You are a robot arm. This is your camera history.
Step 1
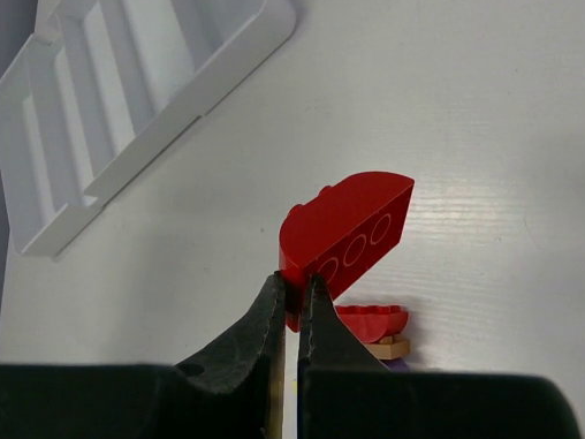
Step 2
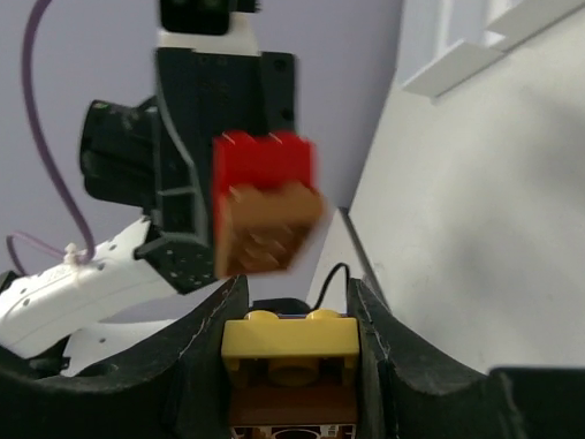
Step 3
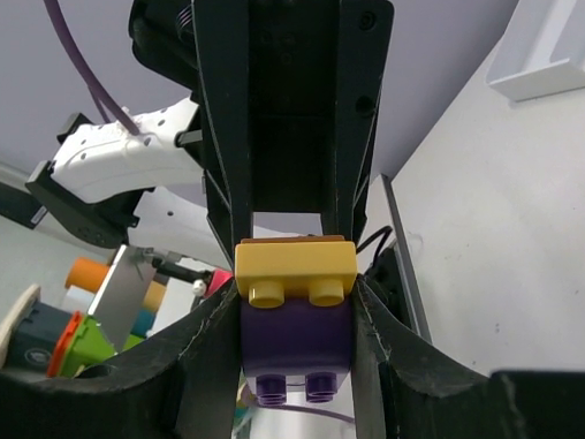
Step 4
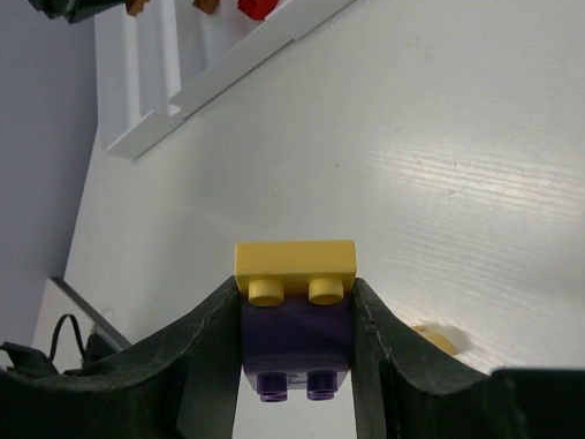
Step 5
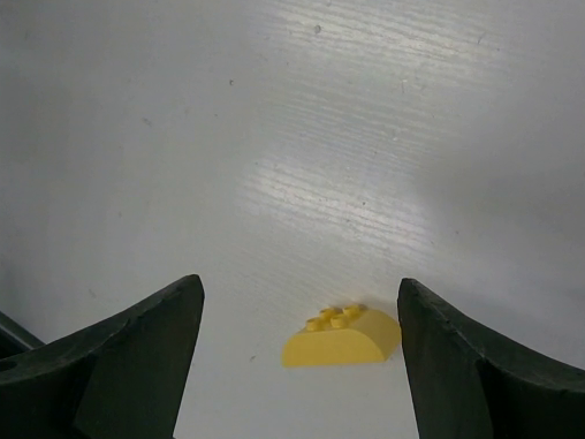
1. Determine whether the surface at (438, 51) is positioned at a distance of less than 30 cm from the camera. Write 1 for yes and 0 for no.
1
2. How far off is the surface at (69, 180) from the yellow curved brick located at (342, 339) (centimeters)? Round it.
~26 cm
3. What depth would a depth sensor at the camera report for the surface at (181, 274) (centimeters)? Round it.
~32 cm
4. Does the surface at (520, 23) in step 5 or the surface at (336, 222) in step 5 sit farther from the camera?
the surface at (336, 222) in step 5
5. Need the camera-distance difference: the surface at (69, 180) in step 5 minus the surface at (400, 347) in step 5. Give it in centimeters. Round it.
~12 cm
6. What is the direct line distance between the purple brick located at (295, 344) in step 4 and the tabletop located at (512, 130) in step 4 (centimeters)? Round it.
~24 cm
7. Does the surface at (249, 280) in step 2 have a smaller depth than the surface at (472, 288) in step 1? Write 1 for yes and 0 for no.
0
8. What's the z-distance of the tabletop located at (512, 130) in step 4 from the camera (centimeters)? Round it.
~29 cm
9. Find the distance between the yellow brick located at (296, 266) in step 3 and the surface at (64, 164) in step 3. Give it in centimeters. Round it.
~37 cm
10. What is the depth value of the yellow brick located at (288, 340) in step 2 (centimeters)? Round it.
~10 cm
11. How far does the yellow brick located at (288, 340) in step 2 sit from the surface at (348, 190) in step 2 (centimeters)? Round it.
~66 cm
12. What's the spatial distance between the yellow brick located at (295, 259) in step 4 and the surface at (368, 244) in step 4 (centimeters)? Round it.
~24 cm
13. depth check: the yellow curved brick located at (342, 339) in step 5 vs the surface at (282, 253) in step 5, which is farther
the surface at (282, 253) in step 5
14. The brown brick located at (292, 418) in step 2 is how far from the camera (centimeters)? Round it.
~10 cm
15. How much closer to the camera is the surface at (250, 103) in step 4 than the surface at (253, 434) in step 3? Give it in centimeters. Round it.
40 cm
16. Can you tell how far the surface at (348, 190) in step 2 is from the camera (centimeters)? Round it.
~75 cm
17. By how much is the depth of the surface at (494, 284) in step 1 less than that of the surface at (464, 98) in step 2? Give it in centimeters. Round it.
15 cm
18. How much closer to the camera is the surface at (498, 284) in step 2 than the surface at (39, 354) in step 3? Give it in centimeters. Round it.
191 cm
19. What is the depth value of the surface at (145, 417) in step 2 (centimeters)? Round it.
~6 cm
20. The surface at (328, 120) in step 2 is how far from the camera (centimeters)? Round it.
~69 cm
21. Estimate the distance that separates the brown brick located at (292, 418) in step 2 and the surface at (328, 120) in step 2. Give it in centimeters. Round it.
~62 cm
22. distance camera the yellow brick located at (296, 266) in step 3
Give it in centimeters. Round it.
~12 cm
